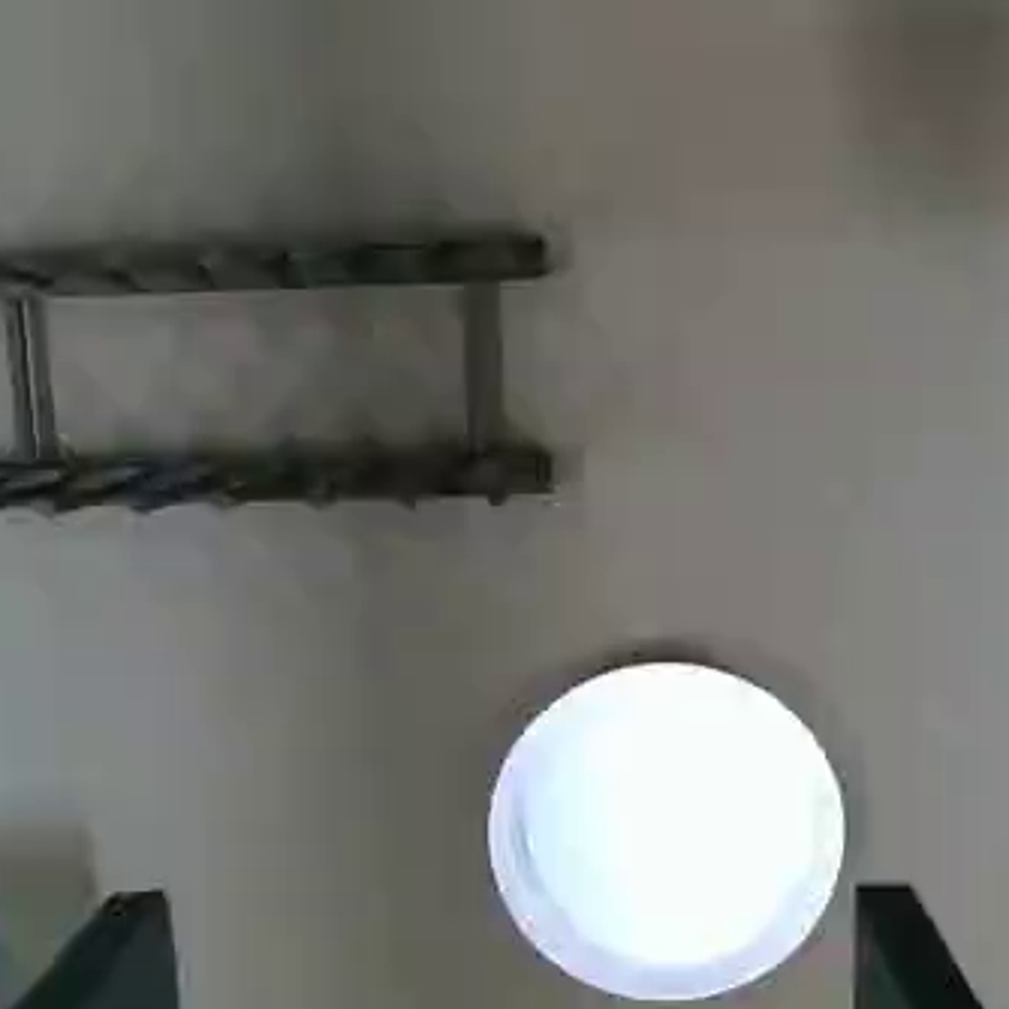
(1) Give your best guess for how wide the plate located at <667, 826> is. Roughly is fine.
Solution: Approx. 19 centimetres.
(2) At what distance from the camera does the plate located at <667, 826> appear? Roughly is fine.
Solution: Approx. 62 centimetres.
